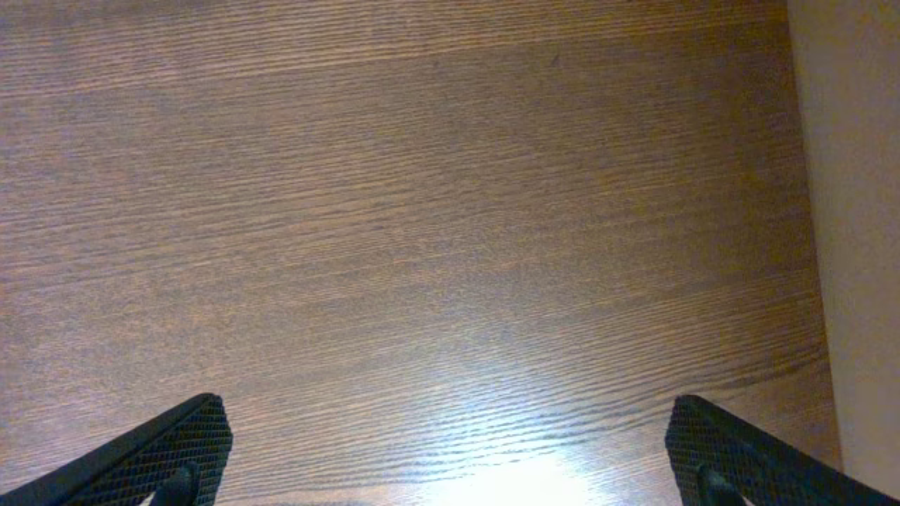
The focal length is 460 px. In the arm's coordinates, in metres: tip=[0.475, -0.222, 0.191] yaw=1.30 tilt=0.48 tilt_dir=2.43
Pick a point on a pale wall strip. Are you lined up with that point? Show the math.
Pale wall strip: pixel (851, 211)
Going straight down, the gripper lands at: (379, 308)
Error right in the picture ≈ 0.331 m
Error up in the picture ≈ 0.067 m
Picture right, in the arm's axes = (cos(yaw), sin(yaw)) = (cos(1.30), sin(1.30)) = (0.267, 0.964)
Picture up, in the arm's axes = (-sin(yaw), cos(yaw)) = (-0.964, 0.267)
Move = error right × picture right + error up × picture up = 0.331 × (0.267, 0.964) + 0.067 × (-0.964, 0.267) = (0.024, 0.337) m
Goal = tip + move = (0.475, -0.222) + (0.024, 0.337) = (0.499, 0.115) m
Distance to move = √(0.024² + 0.337²) = 0.338 m
Lined up (within 0.02 m)? 0.338 ≥ 0.02, so no
